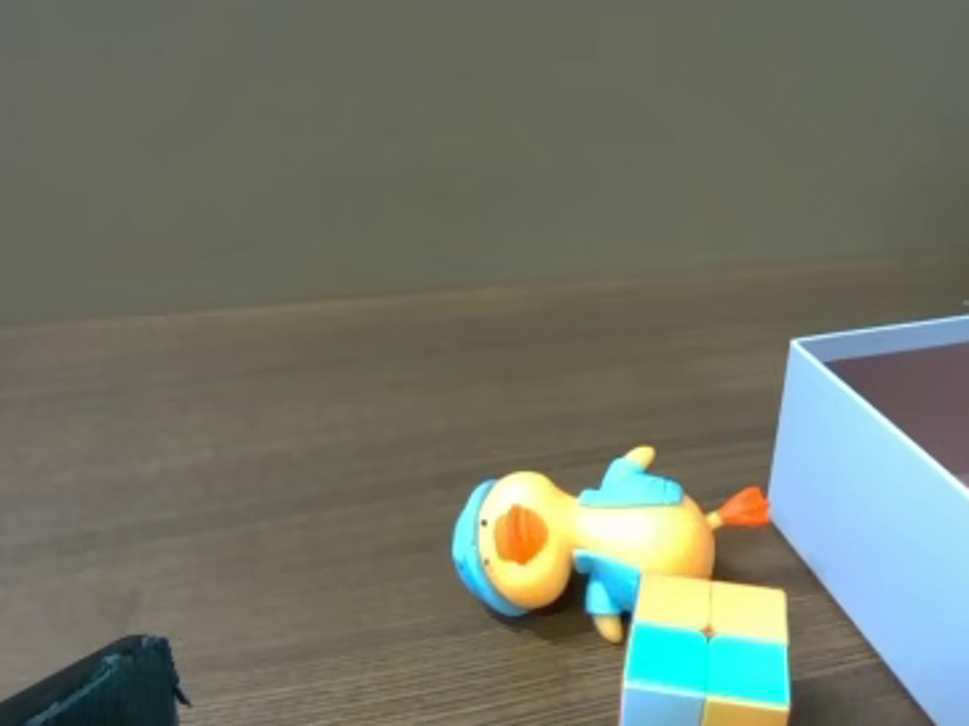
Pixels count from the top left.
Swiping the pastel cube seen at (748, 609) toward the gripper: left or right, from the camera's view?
left

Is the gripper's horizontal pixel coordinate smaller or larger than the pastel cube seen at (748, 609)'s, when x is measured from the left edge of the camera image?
smaller

